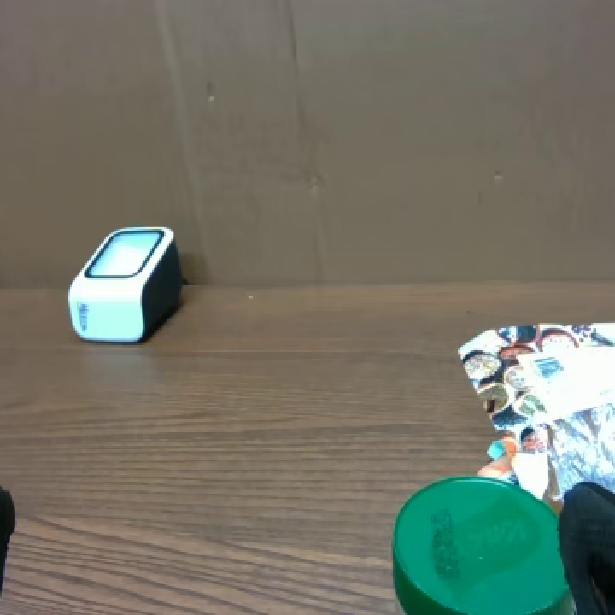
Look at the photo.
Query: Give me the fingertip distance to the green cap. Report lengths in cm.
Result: 13.5cm.
